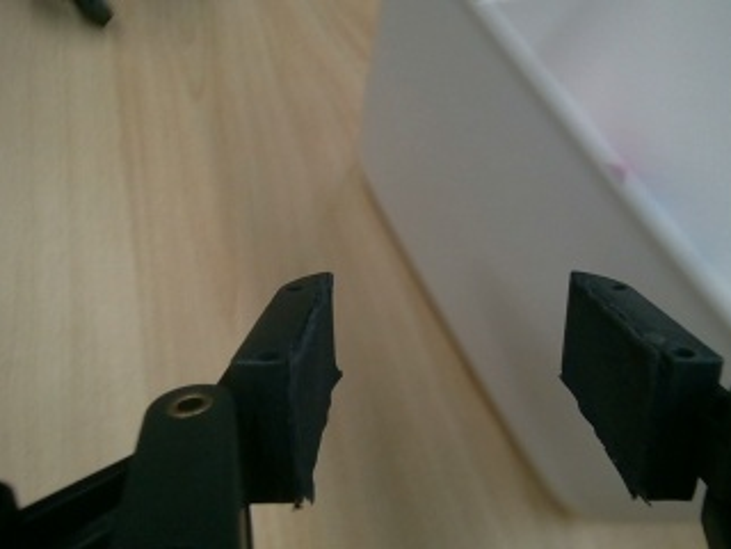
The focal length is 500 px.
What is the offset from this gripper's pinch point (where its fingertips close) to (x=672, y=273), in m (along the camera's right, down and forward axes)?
(0.056, -0.009, 0.003)

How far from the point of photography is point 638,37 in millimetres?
277

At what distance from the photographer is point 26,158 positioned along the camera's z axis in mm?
263

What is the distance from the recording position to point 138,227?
25.6 centimetres

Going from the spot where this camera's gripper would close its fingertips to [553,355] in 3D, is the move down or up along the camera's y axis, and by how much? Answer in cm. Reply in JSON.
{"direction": "down", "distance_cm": 2.1}

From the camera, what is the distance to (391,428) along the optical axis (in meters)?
0.229

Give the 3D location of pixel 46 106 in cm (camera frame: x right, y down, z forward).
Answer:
(-17.1, -9.1, 28.1)

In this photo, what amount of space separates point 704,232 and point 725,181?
32mm

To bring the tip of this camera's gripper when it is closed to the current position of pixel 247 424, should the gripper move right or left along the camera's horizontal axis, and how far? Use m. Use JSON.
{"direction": "left", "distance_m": 0.035}

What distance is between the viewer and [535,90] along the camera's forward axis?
0.437ft

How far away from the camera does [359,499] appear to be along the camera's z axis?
21.2 cm

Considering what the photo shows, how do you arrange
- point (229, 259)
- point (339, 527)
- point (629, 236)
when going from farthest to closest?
1. point (229, 259)
2. point (339, 527)
3. point (629, 236)

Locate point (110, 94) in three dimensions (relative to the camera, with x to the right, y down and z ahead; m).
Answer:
(-0.143, -0.102, 0.293)

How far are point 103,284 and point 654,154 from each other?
31.5 cm

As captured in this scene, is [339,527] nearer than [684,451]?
No

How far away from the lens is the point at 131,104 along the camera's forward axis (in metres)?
0.292

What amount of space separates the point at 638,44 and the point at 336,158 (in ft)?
0.625

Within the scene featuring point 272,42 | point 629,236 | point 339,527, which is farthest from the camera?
point 272,42

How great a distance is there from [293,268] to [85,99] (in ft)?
0.506

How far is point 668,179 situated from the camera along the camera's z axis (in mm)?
290

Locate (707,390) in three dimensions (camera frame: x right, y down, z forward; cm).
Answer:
(4.7, 1.6, 6.4)

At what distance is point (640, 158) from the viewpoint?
30.2 centimetres

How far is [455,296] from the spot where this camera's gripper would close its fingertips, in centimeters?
11.8

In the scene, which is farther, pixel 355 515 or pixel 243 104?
pixel 243 104

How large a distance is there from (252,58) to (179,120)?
70 millimetres

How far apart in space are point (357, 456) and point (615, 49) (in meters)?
0.276

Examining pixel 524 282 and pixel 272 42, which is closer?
pixel 524 282
